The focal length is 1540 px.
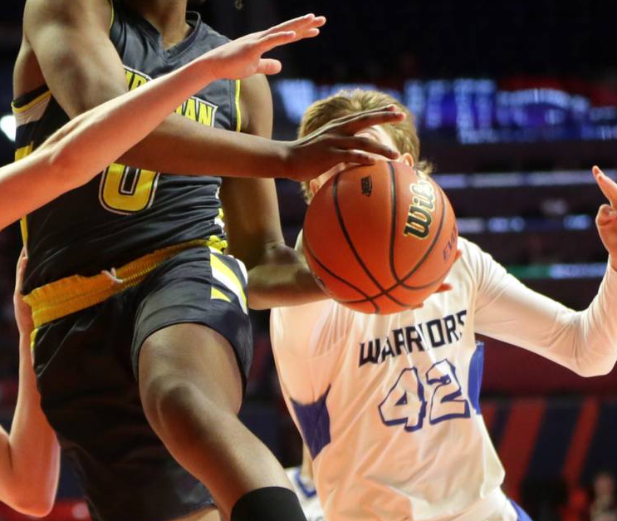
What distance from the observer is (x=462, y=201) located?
17973 mm

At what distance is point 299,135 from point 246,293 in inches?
17.8

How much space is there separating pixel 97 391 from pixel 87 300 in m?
0.24

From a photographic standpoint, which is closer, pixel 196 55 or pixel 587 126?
pixel 196 55

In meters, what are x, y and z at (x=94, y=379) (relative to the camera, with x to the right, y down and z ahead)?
(-0.55, 0.31, 3.95)

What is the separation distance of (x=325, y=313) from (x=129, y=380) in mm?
974

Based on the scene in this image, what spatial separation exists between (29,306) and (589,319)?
5.77 feet

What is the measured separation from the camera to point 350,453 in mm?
4631

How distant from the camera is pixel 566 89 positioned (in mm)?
18599

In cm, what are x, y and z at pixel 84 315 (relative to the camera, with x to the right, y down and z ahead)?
(-58, 14, 398)

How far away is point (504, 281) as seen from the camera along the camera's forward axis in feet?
16.1

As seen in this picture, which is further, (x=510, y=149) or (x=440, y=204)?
(x=510, y=149)

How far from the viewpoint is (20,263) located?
4409 millimetres

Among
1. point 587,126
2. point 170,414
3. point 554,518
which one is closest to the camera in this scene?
point 170,414

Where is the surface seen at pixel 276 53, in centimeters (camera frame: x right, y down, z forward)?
(-39, -255, 1913)

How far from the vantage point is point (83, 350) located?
3.96m

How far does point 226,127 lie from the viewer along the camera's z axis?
13.9 ft

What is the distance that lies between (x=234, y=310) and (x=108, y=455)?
51 cm

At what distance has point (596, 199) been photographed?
1800 centimetres

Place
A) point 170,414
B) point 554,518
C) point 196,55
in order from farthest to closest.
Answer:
1. point 554,518
2. point 196,55
3. point 170,414

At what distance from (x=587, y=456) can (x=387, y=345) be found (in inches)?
484

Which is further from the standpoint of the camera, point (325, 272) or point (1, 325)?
point (1, 325)

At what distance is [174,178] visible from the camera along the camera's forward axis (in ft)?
13.7
